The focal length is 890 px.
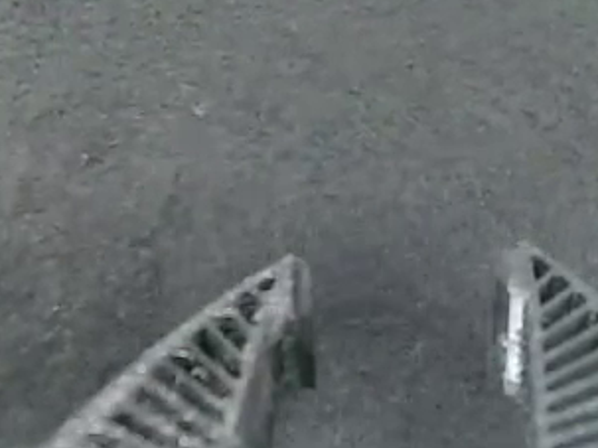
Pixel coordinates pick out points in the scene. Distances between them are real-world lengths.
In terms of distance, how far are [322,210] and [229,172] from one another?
2.2 cm

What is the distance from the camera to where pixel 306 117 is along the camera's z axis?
0.203 m

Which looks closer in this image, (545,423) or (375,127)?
(545,423)

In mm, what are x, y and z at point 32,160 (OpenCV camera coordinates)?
(-57, -14, 199)

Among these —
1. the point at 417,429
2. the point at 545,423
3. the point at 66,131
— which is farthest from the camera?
the point at 66,131

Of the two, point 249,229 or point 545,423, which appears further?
point 249,229

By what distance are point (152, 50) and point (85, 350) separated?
72 millimetres

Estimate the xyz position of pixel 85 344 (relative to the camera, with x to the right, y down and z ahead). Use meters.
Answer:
(-0.041, 0.023, 0.181)

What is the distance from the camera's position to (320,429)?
17.3 centimetres

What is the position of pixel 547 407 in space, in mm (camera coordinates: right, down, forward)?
(28, 21, 102)

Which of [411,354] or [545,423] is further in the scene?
[411,354]

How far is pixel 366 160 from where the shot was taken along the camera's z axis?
19.8 cm

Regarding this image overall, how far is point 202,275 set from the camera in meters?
0.187

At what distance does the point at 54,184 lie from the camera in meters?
0.197

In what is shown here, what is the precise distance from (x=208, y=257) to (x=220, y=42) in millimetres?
55

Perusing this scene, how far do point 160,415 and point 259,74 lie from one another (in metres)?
0.119

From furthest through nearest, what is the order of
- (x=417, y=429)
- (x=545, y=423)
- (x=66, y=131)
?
(x=66, y=131) → (x=417, y=429) → (x=545, y=423)

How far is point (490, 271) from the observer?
0.611 ft

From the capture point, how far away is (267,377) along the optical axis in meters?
0.116

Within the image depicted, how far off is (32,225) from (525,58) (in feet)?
0.386

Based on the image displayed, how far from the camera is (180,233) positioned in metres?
0.191

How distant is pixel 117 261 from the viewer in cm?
18.9

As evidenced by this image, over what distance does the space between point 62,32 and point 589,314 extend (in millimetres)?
146
